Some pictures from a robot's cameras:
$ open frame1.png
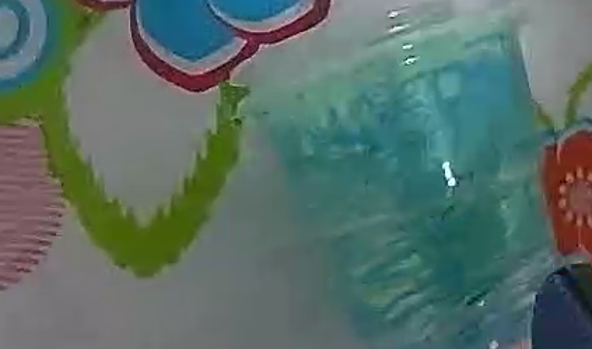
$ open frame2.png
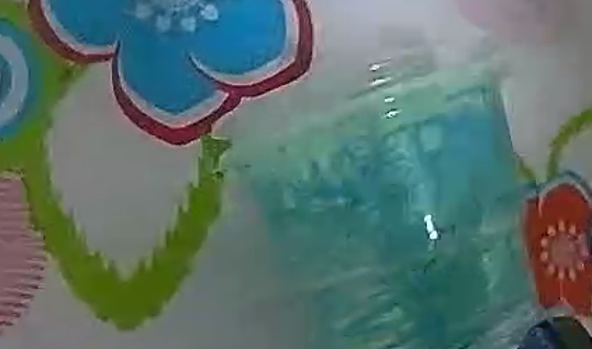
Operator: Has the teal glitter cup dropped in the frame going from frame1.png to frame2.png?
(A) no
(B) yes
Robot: (B) yes
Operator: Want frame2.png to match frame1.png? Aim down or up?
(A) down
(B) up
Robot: (A) down
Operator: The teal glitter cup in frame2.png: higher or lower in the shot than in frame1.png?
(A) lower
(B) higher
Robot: (A) lower
